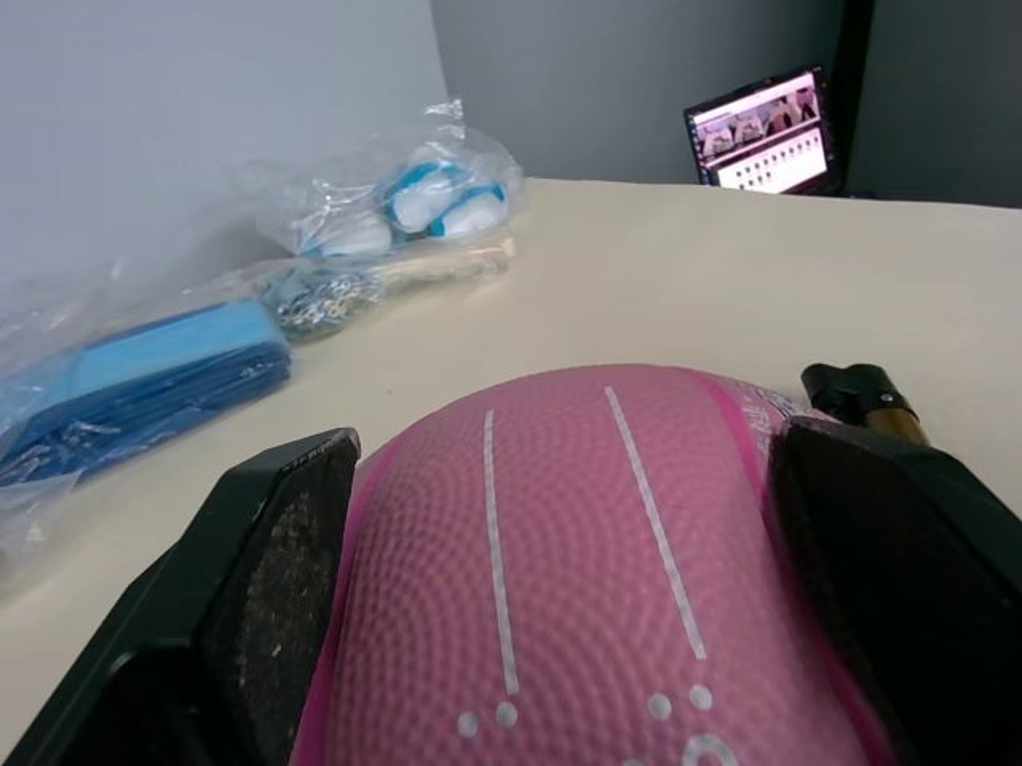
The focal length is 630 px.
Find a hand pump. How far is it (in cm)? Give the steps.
Location: (871, 401)
Endpoints: (800, 375), (913, 411)
Span in pixels = √((913 - 800)² + (411 - 375)²) = 119 px
True span ≈ 5.6 cm
Distance from the camera = focal length · true span / span in pixels = 630 · 5.6 / 119 = 29.6 cm
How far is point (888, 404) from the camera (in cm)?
29.8
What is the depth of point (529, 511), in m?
0.080
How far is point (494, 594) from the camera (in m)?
0.075
